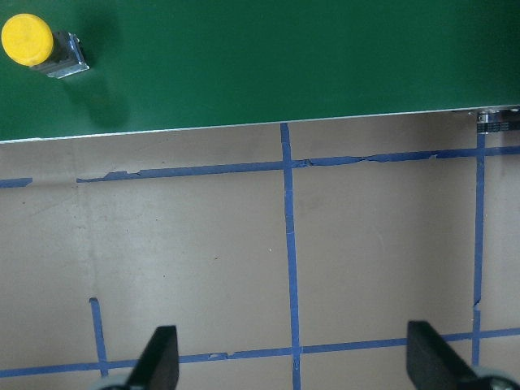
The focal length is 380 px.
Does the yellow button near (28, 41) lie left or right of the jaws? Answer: Hmm, left.
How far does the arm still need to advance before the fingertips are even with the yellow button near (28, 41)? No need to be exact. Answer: Still 15cm.
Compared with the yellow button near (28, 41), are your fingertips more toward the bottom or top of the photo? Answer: The fingertips are nearer the bottom of the photo than the yellow button near (28, 41).
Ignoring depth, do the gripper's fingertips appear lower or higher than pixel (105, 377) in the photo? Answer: In the photo, the gripper's fingertips appear higher than pixel (105, 377).
